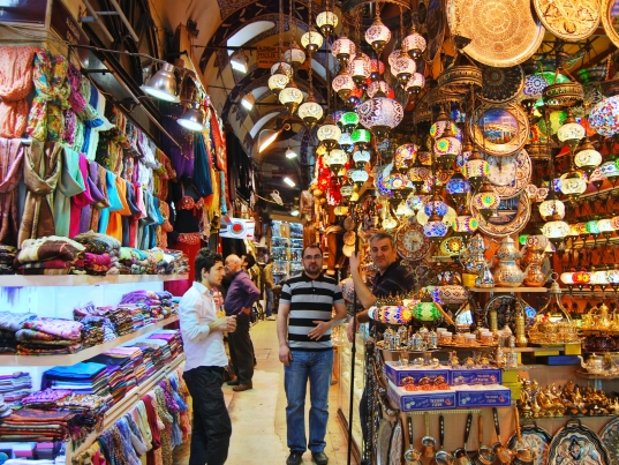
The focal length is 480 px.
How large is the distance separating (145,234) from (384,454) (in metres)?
2.79

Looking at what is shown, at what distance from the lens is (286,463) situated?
11.2 feet

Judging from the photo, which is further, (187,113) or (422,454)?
(187,113)

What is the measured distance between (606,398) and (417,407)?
1486 mm

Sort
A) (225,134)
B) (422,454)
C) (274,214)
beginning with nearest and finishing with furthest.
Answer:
(422,454), (225,134), (274,214)

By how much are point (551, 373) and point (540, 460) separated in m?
0.60

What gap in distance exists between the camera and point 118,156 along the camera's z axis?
3734 millimetres

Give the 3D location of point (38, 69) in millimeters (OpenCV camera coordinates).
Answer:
(-1456, -875, 2614)

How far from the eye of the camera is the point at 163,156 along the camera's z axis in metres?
4.80

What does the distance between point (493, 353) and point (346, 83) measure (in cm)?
222

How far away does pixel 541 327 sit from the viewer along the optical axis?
3080 mm

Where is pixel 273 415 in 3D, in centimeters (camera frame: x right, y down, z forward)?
(-35, 180, 471)

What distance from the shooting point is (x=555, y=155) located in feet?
21.2

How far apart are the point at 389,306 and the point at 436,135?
5.40ft

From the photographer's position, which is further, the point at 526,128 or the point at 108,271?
the point at 526,128

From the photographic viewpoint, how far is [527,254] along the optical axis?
11.6 feet

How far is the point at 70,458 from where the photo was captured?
6.85 ft

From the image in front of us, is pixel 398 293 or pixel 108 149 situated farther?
pixel 108 149

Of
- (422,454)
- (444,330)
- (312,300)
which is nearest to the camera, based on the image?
(422,454)

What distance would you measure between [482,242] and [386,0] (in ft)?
6.64

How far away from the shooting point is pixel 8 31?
2.70 m

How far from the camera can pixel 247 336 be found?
5.77 metres

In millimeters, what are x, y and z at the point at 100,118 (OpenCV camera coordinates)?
(-1391, -762, 3232)
